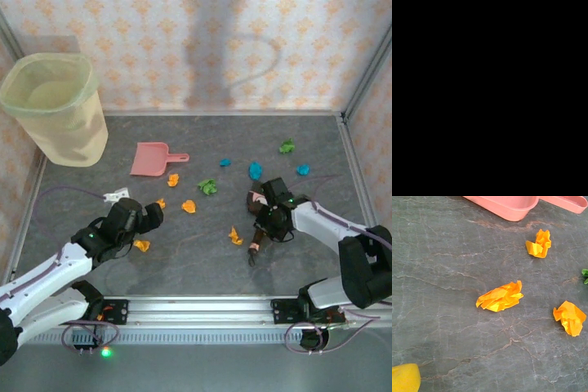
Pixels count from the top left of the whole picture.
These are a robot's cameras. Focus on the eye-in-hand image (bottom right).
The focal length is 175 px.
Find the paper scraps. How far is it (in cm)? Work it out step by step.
Position in the image: (499, 296)
Edges: (480, 306), (521, 290)
Apparent size = sqrt((521 - 480)^2 + (306 - 290)^2) = 44 px
True size ≈ 5.1 cm
Distance from the camera = focal length * true size / apparent size = 175 * 5.1 / 44 = 20.3 cm
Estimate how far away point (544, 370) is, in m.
0.220
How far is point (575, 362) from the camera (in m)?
0.242
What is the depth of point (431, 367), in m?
0.173
